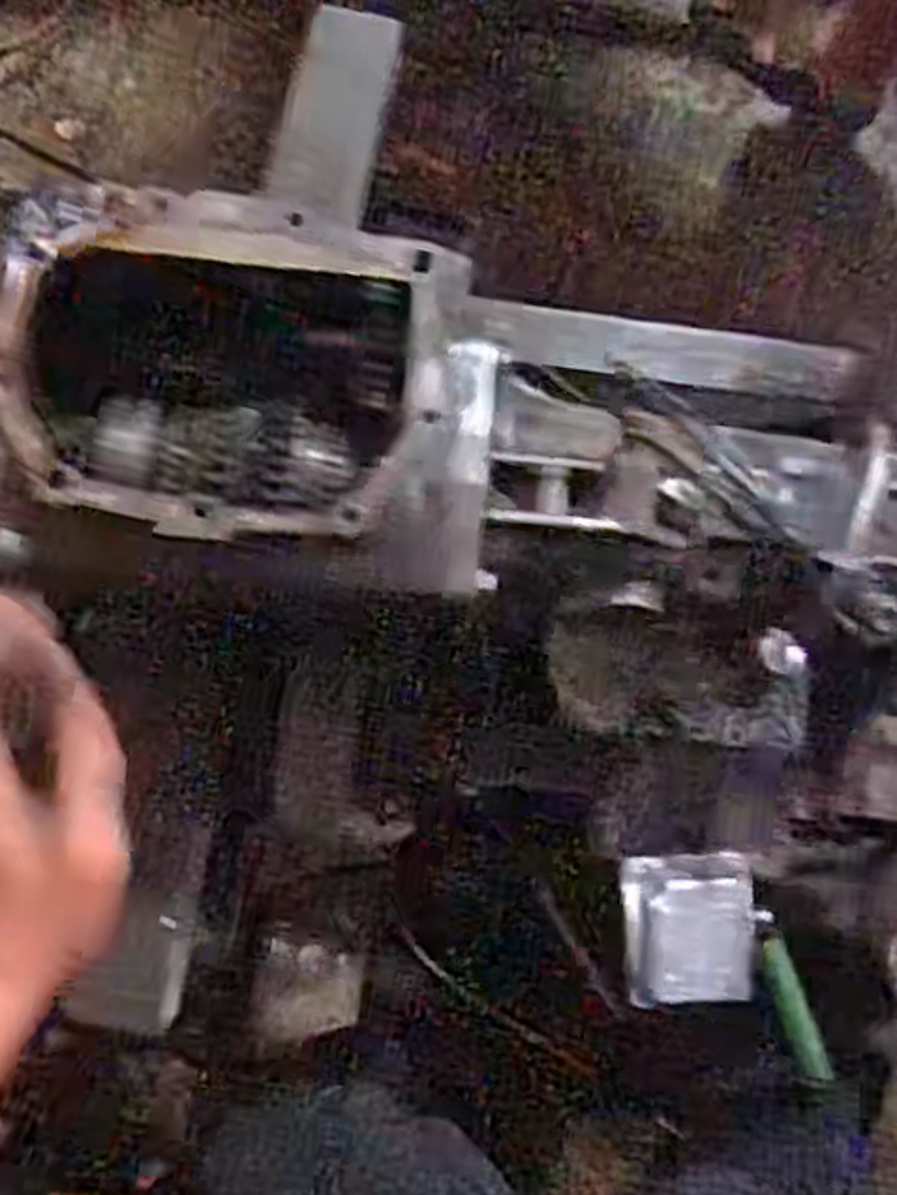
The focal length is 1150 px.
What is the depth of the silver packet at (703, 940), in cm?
66.8
